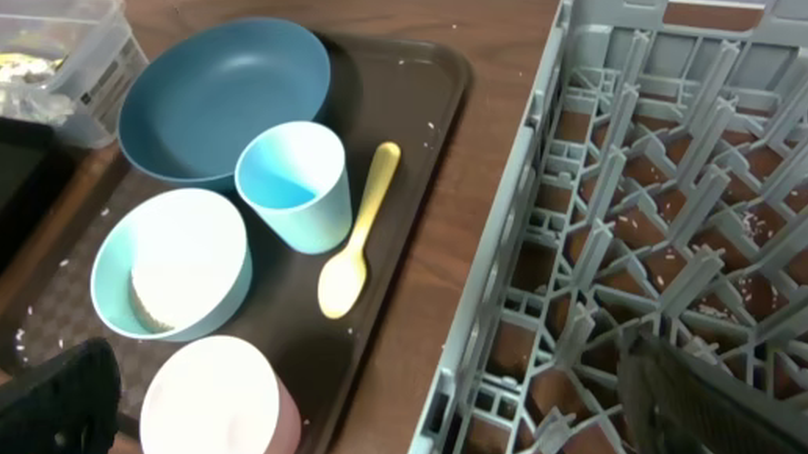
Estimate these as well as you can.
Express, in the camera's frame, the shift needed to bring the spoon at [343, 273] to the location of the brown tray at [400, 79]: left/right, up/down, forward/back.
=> Right: 5.1 centimeters, then up: 17.1 centimeters, then forward: 11.3 centimeters
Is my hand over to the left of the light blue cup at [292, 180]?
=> Nope
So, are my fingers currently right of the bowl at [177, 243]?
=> Yep
